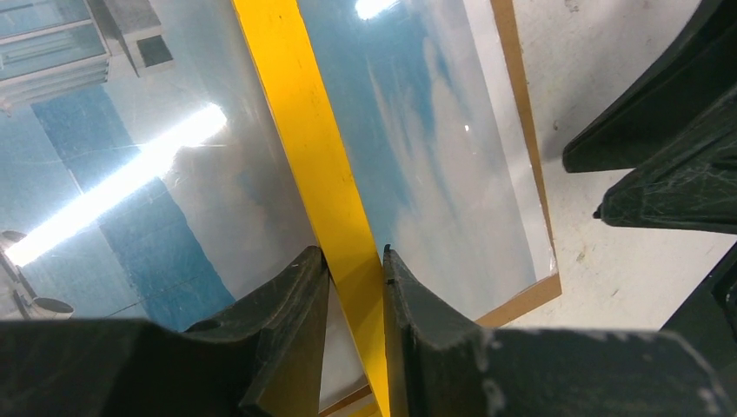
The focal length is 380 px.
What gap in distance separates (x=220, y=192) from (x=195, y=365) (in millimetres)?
113

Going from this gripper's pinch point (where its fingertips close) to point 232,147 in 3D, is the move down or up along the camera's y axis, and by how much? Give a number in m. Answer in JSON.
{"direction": "up", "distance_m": 0.043}

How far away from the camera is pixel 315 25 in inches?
6.05

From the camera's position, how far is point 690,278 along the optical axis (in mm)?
271

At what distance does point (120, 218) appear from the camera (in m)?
0.14

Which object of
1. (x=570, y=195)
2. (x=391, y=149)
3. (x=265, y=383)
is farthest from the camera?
(x=570, y=195)

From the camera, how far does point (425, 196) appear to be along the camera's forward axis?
0.18 m

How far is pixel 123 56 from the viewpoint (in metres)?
0.13

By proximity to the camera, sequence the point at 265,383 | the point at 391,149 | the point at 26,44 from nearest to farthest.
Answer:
the point at 265,383
the point at 26,44
the point at 391,149

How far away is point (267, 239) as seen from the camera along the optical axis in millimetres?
157

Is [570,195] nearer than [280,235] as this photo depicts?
No

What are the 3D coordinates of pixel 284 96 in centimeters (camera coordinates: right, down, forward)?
(-2.8, -4.0, 13.0)

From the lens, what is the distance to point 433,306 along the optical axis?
8.7 cm

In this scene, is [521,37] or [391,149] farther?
[521,37]

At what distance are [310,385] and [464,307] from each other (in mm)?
107

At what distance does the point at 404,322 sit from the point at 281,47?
3.94 inches

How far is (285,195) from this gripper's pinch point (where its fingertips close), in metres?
0.04

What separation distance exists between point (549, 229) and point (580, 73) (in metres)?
0.09

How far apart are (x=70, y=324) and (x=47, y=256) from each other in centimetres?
13.0

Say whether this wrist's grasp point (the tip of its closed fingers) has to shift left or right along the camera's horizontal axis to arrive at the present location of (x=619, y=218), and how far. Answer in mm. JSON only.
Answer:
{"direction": "right", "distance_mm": 97}

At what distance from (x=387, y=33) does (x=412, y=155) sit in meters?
0.06

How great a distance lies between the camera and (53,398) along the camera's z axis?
3.0 cm

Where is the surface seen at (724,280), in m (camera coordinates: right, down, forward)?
(0.271, 0.051, 0.282)

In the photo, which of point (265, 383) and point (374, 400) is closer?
point (265, 383)

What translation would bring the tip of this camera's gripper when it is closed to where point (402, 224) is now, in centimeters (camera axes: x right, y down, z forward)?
(2.2, -1.2, 3.0)

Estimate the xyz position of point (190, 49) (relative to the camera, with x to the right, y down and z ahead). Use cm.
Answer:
(-6.5, -6.1, 13.9)

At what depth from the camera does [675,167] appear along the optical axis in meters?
0.12
